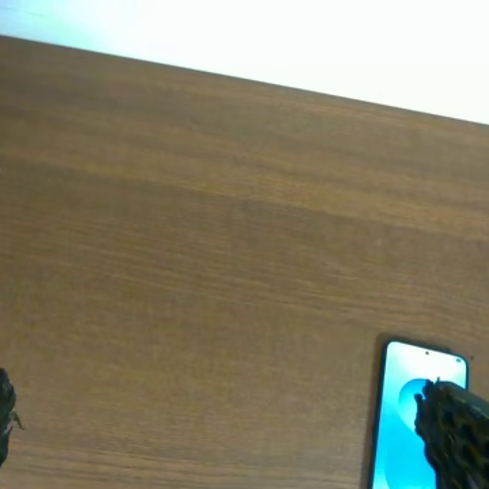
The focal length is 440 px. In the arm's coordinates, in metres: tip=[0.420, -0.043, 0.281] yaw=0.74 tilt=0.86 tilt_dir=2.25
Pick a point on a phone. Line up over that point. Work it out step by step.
Phone: at (416, 364)
Where the gripper would land: (195, 422)
Offset right in the image ≈ 0.192 m
Offset up in the image ≈ 0.048 m
Image right, in the arm's axes = (cos(yaw), sin(yaw)) = (cos(0.74), sin(0.74)) = (0.738, 0.674)
Image up, in the arm's axes = (-sin(yaw), cos(yaw)) = (-0.674, 0.738)
Move = offset right · image right + offset up · image up = 0.192 · (0.738, 0.674) + 0.048 · (-0.674, 0.738) = (0.109, 0.165) m
New position = tip + move = (0.420, -0.043) + (0.109, 0.165) = (0.529, 0.122) m
Distance to move = √(0.109² + 0.165²) = 0.198 m
Lined up to begin with (within 0.02 m)? 0.198 ≥ 0.02, so no
